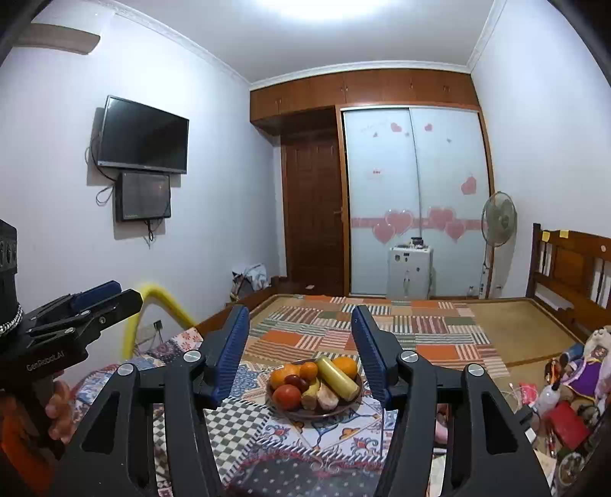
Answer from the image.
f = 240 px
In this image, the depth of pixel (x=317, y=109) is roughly 2.15 meters.
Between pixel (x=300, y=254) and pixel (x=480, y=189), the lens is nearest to pixel (x=480, y=189).
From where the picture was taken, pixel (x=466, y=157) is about 1.71 meters away.
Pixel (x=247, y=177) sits 2.45 meters from the camera.
